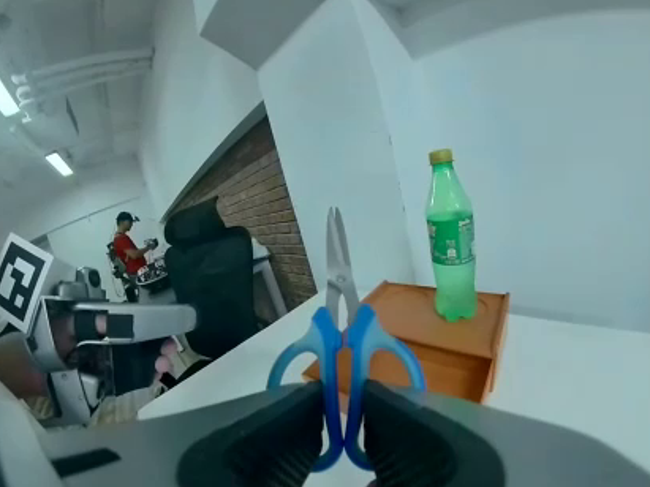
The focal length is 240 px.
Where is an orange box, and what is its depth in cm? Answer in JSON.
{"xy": [459, 354], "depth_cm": 28.5}
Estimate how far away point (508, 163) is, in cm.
43.1
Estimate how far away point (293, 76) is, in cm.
50.8
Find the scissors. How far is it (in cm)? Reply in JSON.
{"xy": [361, 335], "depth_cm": 11.3}
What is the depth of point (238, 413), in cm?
6.8
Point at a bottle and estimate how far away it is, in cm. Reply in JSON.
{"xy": [448, 211], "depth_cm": 27.2}
